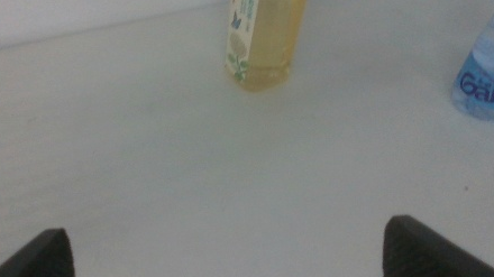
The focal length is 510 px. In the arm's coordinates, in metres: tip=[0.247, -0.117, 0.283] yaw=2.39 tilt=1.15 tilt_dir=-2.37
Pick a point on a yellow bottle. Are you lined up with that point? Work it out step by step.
Yellow bottle: pixel (267, 10)
Going straight down, the gripper lands: below the image
Gap right in the image ≈ 0.058 m
Gap up in the image ≈ 0.339 m
Image right, in the arm's axes = (cos(yaw), sin(yaw)) = (cos(2.39), sin(2.39)) = (-0.731, 0.683)
Image up, in the arm's axes = (-sin(yaw), cos(yaw)) = (-0.683, -0.731)
Move = gap right * image right + gap up * image up = 0.058 * (-0.731, 0.683) + 0.339 * (-0.683, -0.731) = (-0.274, -0.208) m
New position = tip + move = (0.247, -0.117) + (-0.274, -0.208) = (-0.027, -0.325) m
Distance to move = sqrt((-0.274)^2 + (-0.208)^2) = 0.344 m
Lined up (within 0.02 m)? 0.344 >= 0.02, so no
